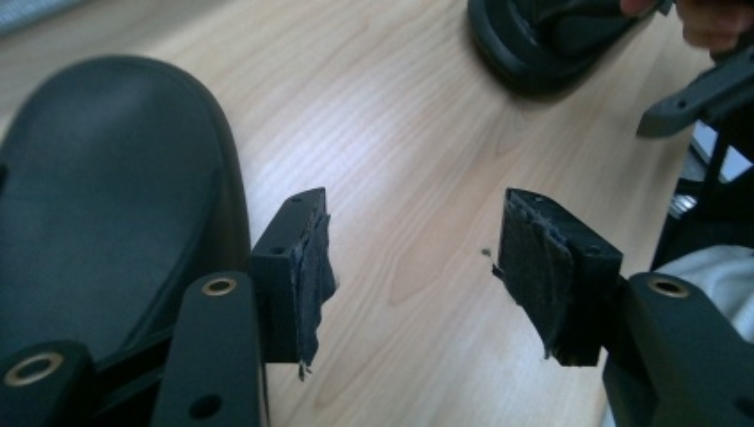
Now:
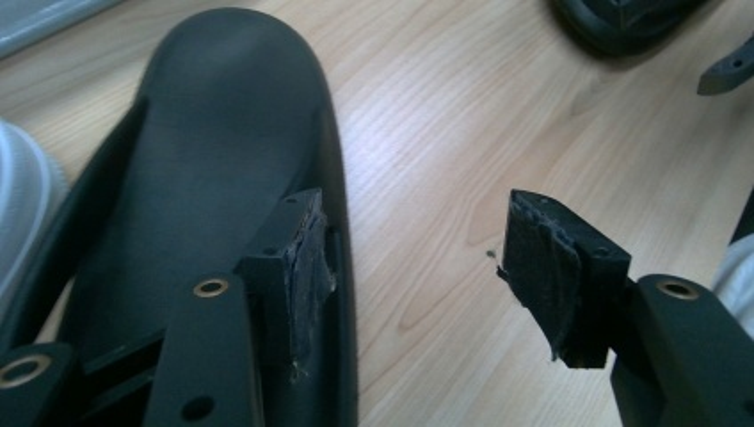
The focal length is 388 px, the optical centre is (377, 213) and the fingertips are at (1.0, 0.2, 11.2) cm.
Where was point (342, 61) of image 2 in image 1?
[253, 108]
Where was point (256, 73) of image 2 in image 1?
[145, 132]
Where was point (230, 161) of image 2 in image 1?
[111, 236]
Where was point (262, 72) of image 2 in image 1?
[151, 130]
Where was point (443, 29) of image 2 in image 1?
[365, 69]
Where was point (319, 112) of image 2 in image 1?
[219, 172]
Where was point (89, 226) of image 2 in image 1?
out of view
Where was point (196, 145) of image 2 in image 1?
[69, 219]
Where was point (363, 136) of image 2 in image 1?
[277, 190]
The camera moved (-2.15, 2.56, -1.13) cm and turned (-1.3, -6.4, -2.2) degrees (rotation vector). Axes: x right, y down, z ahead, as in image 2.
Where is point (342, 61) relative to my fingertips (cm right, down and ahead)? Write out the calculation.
In image 1: (253, 108)
Lens distortion: small
Without the rotation = (253, 108) rotated by (1.3, 6.4, 2.2) degrees = (303, 98)
Parallax in x = 303 - 342 = -39 px
Pixels from centre = 303 - 377 = -74 px
Depth = (focal length · move right - pixels from centre · move ahead) / parallax = (388 · (-2.15) - (-74) · (-1.13)) / (-39) = (-834.2 - 83.62) / (-39) = -917.82 / (-39) = 23.5 cm
Right of the camera = (x - centre x) · depth / focal length = (342 - 377) · 23.5 / 388 = -2.1 cm
Down from the camera = (y - centre y) · depth / focal length = (61 - 213) · 23.5 / 388 = -9.2 cm
Offset = (right, down, depth) - fingertips = (-2.1, -9.2, 23.5) - (1.0, 0.2, 11.2) = (-3.1, -9.4, 12.3) cm
If I closed now, would that point be between the fingertips? no
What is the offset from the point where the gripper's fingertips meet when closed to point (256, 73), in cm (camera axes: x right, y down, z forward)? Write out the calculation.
In image 1: (145, 132)
Lens distortion: small
Without the rotation = (145, 132) rotated by (1.3, 6.4, 2.2) degrees = (203, 120)
Parallax in x = 203 - 256 = -53 px
Pixels from centre = 203 - 377 = -174 px
Depth = (focal length · move right - pixels from centre · move ahead) / parallax = (388 · (-2.15) - (-174) · (-1.13)) / (-53) = (-834.2 - 196.62) / (-53) = -1030.82 / (-53) = 19.4 cm
Right of the camera = (x - centre x) · depth / focal length = (256 - 377) · 19.4 / 388 = -6.0 cm
Down from the camera = (y - centre y) · depth / focal length = (73 - 213) · 19.4 / 388 = -7.0 cm
Offset = (right, down, depth) - fingertips = (-6.0, -7.0, 19.4) - (1.0, 0.2, 11.2) = (-7.0, -7.2, 8.2) cm
If I closed now, would that point be between the fingertips? no
